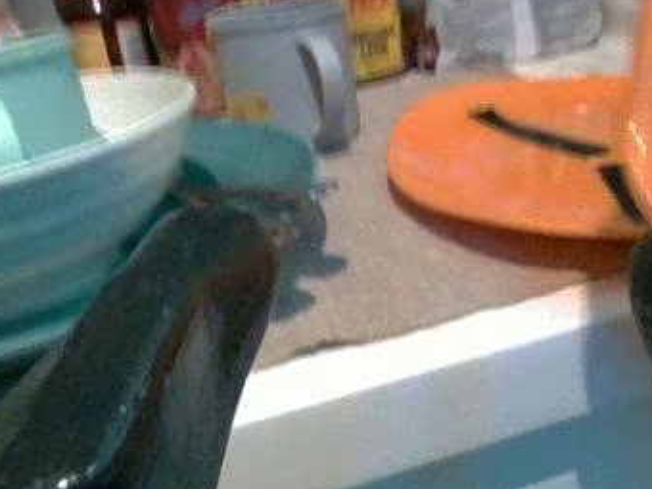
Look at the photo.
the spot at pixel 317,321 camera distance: 0.265 meters
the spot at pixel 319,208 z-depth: 0.349 meters
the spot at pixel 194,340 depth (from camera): 0.074 meters
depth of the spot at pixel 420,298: 0.266 meters
